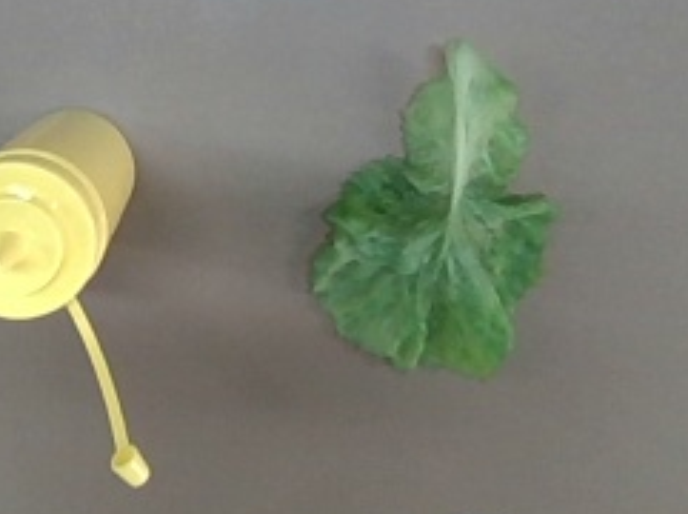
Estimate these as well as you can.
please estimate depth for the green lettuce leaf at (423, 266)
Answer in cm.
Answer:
56.4 cm
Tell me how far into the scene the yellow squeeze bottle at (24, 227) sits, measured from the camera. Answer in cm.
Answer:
40.8 cm
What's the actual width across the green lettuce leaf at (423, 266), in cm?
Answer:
10.4 cm
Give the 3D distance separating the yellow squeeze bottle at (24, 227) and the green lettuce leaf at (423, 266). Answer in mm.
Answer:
239 mm
